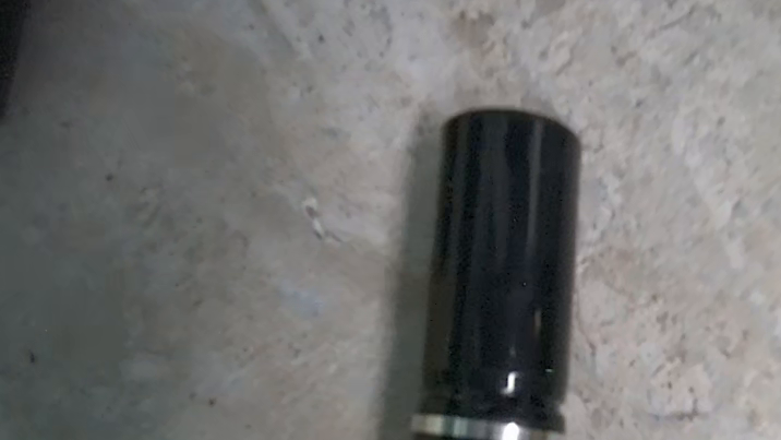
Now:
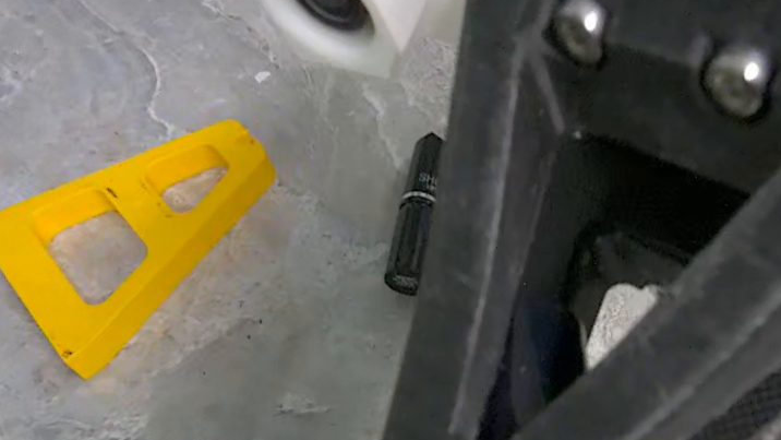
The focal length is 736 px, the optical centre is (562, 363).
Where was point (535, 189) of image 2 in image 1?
moved
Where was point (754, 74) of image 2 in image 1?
moved
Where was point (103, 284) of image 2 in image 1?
out of view
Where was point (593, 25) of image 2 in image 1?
moved
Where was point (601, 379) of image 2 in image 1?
moved
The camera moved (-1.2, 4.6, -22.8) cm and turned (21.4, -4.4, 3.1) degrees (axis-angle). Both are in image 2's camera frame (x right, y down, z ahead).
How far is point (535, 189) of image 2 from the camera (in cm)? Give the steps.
Match in image 1: it moved, so can't triangulate
Depth by eye ≈ 9.4 cm
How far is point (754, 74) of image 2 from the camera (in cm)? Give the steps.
Match in image 1: it moved, so can't triangulate
Depth by eye ≈ 7.6 cm
